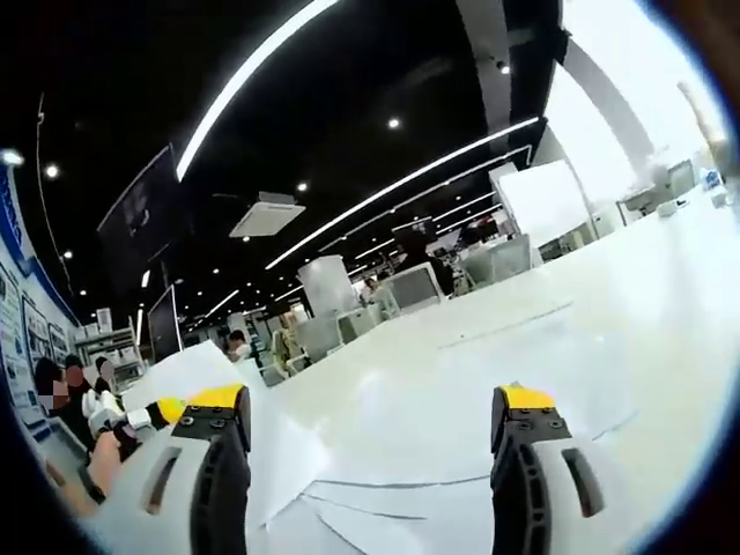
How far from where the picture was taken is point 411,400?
286mm

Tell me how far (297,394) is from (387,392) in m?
0.249

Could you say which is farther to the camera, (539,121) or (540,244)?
(539,121)

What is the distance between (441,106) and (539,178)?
1.833m

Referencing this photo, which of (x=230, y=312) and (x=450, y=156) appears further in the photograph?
(x=230, y=312)

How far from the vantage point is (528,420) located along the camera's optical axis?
6.4cm

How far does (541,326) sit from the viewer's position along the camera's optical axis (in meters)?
0.313

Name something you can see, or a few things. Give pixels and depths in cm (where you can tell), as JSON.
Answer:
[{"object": "scattered papers", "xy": [463, 463], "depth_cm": 13.6}, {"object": "raised sheet", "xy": [202, 382]}, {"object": "white table", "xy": [648, 301]}]

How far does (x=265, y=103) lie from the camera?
1703mm

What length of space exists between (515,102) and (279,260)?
554.4cm

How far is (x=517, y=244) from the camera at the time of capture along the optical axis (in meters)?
1.022

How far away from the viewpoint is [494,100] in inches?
95.53

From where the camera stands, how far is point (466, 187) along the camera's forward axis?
5325 mm

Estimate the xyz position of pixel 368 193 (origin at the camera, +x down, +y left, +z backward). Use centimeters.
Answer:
(-165.5, 5.0, -440.1)

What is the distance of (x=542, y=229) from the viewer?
4.970 feet

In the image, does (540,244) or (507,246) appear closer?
(507,246)

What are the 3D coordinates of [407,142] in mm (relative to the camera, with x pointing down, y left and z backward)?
(-2076, -549, -3201)

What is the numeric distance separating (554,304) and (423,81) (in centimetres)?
285.1
